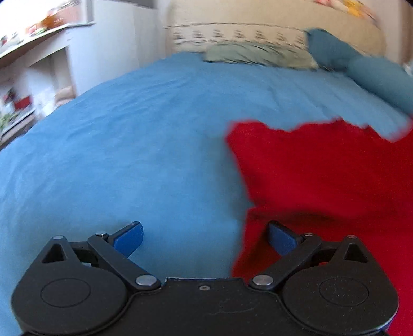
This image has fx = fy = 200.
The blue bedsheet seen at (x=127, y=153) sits 22.5 centimeters from the camera.
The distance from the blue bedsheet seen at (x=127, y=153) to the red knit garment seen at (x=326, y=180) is 22.7 centimeters.
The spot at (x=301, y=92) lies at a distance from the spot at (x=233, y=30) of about 106.8 centimeters.
